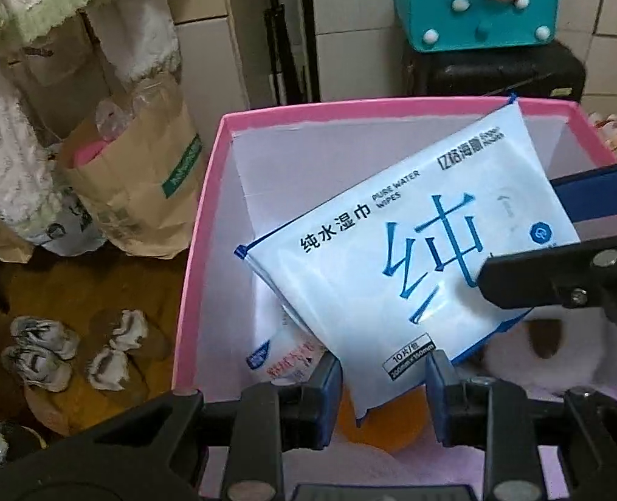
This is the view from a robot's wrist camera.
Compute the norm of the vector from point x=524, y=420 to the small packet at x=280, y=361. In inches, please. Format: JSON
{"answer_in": 6.0}
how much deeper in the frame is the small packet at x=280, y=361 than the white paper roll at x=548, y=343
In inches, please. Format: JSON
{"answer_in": 1.6}
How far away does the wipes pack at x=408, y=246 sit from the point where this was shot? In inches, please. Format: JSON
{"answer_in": 6.1}
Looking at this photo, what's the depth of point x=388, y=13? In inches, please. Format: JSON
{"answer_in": 33.2}
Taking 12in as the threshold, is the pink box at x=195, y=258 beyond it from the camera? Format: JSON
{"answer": false}
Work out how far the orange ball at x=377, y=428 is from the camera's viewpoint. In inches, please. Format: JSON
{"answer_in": 7.2}
